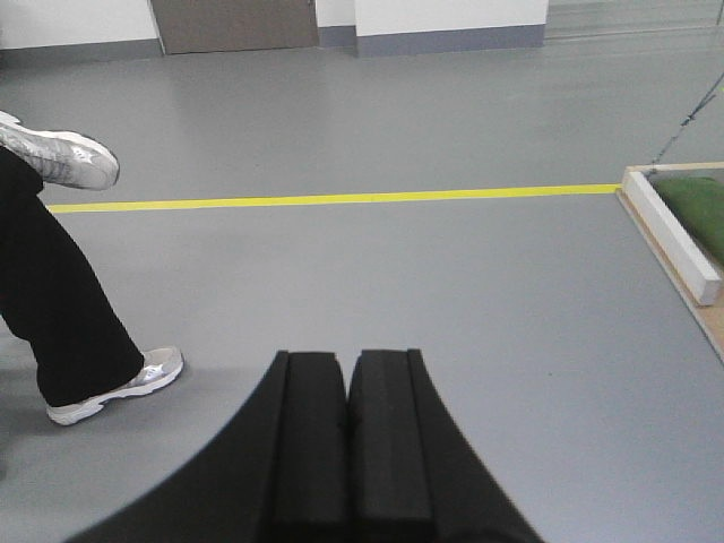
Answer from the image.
Point x=442, y=381 or point x=169, y=40, which one's closer? Tell me briefly.
Of point x=169, y=40 and point x=442, y=381, the camera is closer to point x=442, y=381.
Which of point x=351, y=104 and point x=54, y=490 is at the greater distance from the camera? Tell me briefly.
Depth comparison of point x=351, y=104 and point x=54, y=490: the farther is point x=351, y=104.
Report the point-to-point distance between point x=423, y=174 and point x=442, y=381. Tell me briefly.
The direct distance between point x=423, y=174 and point x=442, y=381 works out to 0.95 m.
Would you say point x=372, y=135 sits under 3.6 m away from the camera? (yes/no)
Yes.
how much behind point x=86, y=378 is point x=423, y=174
Tell me briefly.
The range offset of point x=423, y=174 beyond point x=86, y=378 is 0.82 m.
Point x=86, y=378 from point x=169, y=40, distance? Tell me briefly.
A straight line from point x=86, y=378 to point x=169, y=40 would be 2.80 m long.
